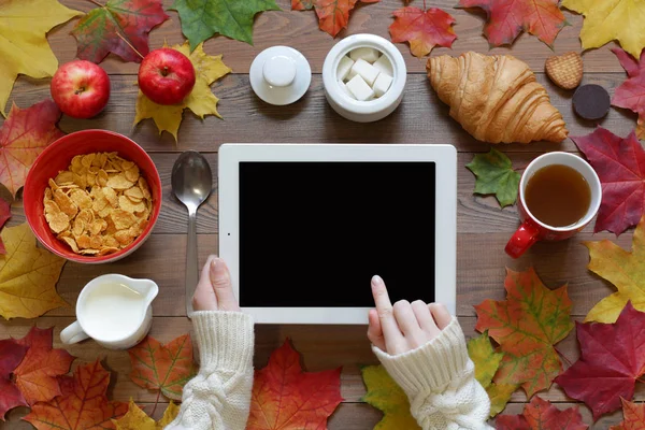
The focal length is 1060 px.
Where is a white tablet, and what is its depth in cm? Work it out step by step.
Pixel: (337, 228)
Opposite edges: (220, 232), (455, 224)
Size in pixels = sqrt((455 - 220)^2 + (232 - 224)^2) = 235 px
Physical size ≈ 22.6 cm
Depth = focal length * physical size / size in pixels = 1060 * 22.6 / 235 = 101.9 cm
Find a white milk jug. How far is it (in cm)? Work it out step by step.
Pixel: (113, 312)
Opposite edges: (60, 338), (158, 289)
Size in pixels = sqrt((158 - 60)^2 + (338 - 289)^2) = 110 px
Physical size ≈ 10.9 cm
Depth = focal length * physical size / size in pixels = 1060 * 10.9 / 110 = 105.0 cm
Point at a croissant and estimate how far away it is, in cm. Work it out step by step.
Pixel: (496, 98)
Opposite edges: (427, 63), (567, 133)
Size in pixels = sqrt((567 - 427)^2 + (133 - 63)^2) = 157 px
Physical size ≈ 15.8 cm
Depth = focal length * physical size / size in pixels = 1060 * 15.8 / 157 = 106.7 cm
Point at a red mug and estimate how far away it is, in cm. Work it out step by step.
Pixel: (541, 228)
Opposite edges: (513, 257), (584, 160)
Size in pixels = sqrt((584 - 513)^2 + (257 - 160)^2) = 120 px
Physical size ≈ 11.7 cm
Depth = focal length * physical size / size in pixels = 1060 * 11.7 / 120 = 103.3 cm
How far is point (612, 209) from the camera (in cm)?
108.6
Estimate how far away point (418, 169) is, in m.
1.018
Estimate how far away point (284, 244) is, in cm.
101.8
